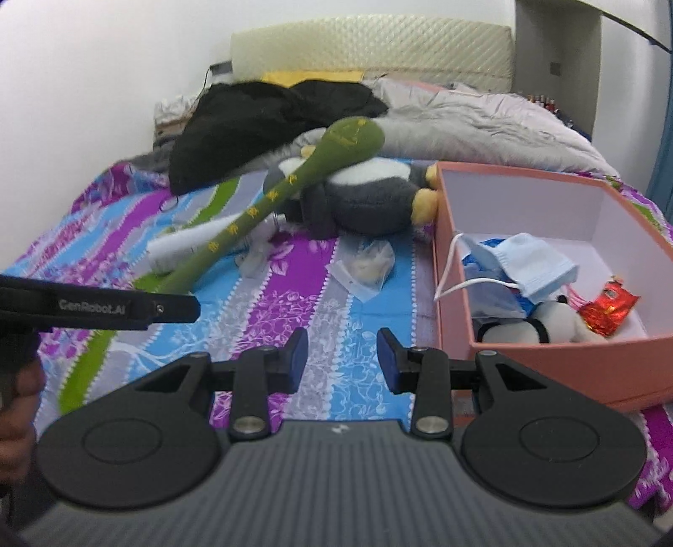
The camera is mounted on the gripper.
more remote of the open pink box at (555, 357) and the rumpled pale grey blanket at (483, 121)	the rumpled pale grey blanket
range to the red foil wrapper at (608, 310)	10.9 inches
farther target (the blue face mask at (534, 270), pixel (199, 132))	pixel (199, 132)
